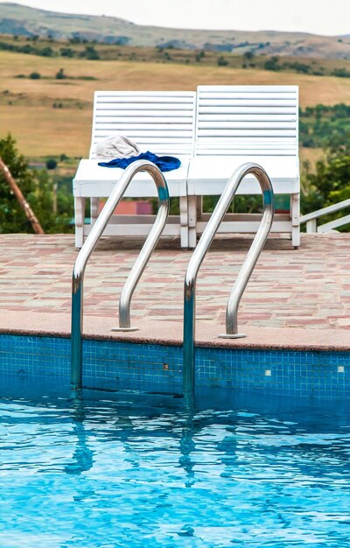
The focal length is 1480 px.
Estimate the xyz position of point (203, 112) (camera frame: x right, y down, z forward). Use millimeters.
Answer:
(247, -1400, 12850)

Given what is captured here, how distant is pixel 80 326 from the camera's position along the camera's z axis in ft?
20.9

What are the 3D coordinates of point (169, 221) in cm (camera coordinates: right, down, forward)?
(-5, -44, 1245)

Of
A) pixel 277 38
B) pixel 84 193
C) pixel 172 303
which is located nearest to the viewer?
pixel 172 303

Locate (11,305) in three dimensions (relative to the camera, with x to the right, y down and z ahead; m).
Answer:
(-0.88, 0.17, 8.00)

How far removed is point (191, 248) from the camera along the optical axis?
11781 millimetres

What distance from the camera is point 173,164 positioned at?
11660 millimetres

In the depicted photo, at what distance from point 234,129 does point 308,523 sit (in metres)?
8.68

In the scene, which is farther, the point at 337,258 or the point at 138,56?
the point at 138,56

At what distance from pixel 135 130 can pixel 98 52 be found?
130 ft

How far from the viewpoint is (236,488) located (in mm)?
4819

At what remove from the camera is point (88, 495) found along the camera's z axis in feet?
15.5

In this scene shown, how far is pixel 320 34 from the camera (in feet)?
145

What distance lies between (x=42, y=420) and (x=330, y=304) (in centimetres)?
243

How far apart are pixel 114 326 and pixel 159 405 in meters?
0.66

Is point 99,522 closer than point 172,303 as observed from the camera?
Yes

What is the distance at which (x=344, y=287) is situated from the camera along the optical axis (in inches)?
350

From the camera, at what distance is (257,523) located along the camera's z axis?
4.39 metres

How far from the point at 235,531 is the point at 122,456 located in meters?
1.11

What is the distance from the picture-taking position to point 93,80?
5196 cm

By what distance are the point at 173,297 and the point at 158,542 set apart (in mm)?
4272

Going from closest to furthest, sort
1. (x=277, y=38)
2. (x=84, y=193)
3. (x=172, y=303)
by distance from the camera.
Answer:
(x=172, y=303) < (x=84, y=193) < (x=277, y=38)
